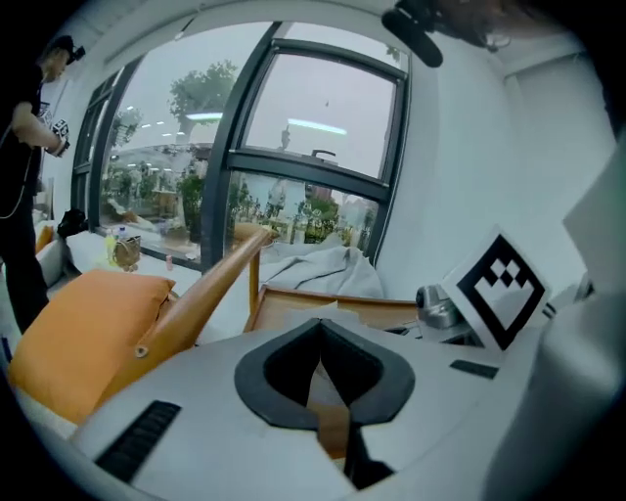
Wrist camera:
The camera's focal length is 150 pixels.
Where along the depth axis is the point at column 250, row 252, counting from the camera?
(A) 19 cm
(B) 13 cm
(A) 19 cm

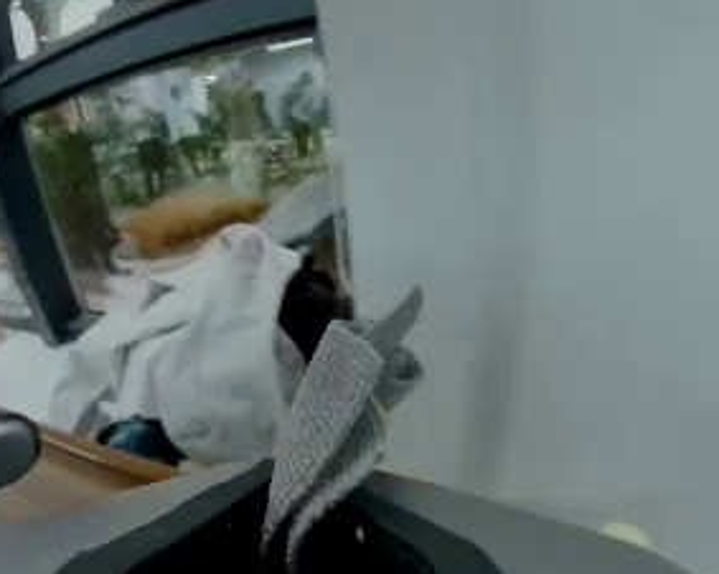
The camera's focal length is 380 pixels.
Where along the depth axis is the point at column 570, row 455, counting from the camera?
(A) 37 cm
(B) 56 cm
(A) 37 cm

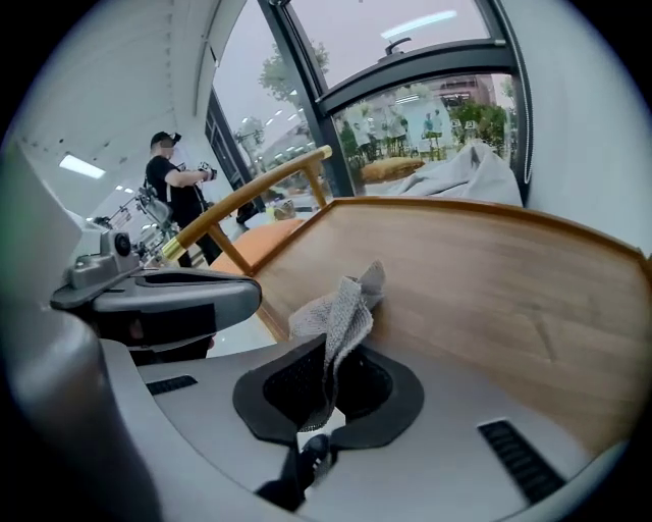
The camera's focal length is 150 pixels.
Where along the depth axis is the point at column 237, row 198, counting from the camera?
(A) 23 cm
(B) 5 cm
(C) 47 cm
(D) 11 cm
(A) 23 cm

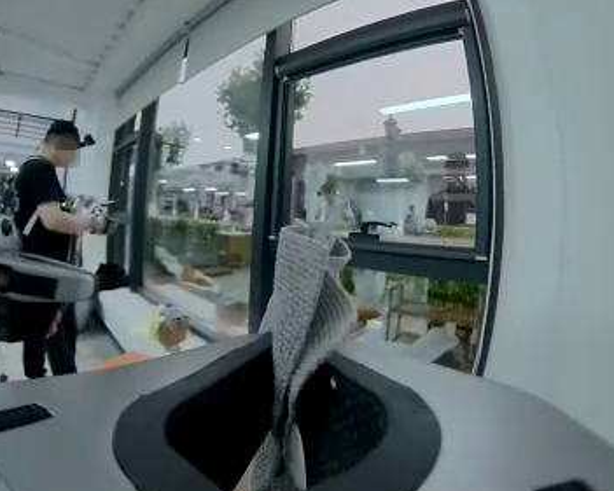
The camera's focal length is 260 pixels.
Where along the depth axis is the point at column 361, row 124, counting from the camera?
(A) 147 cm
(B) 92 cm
(B) 92 cm

